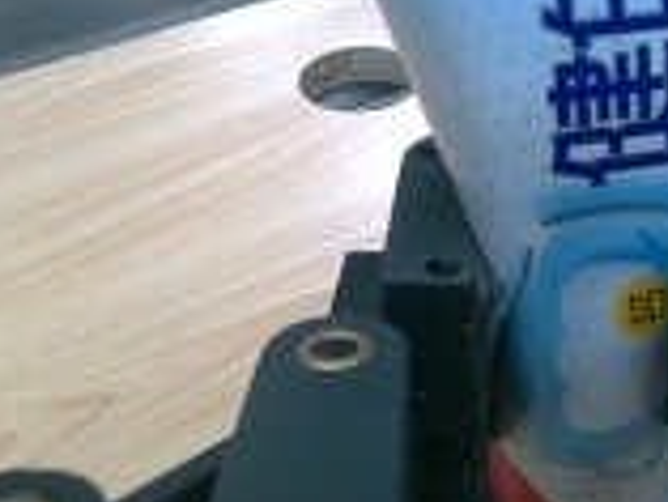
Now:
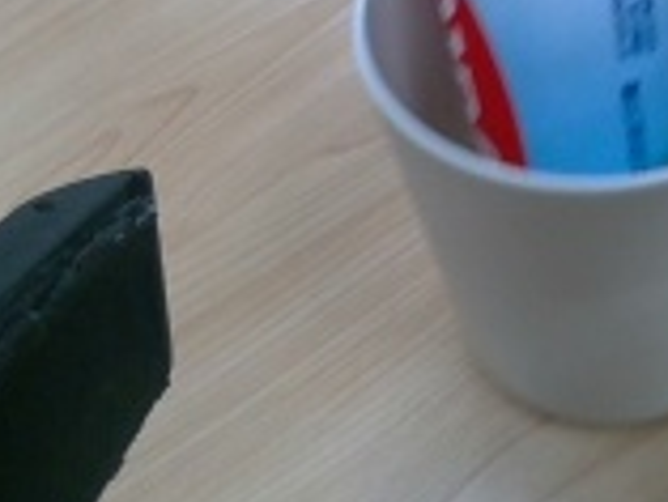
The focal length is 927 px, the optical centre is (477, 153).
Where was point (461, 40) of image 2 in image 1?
hidden
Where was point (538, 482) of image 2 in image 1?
out of view
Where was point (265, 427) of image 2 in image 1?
out of view
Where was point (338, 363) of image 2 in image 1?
out of view
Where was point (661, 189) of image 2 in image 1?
out of view
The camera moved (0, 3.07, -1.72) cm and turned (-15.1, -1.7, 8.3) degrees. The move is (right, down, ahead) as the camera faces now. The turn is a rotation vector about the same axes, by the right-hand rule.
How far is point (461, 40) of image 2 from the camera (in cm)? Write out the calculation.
In image 1: hidden, so can't triangulate
Estimated depth ≈ 15.4 cm
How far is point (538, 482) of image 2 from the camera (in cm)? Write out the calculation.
In image 1: out of view, so can't triangulate
Estimated depth ≈ 19.5 cm
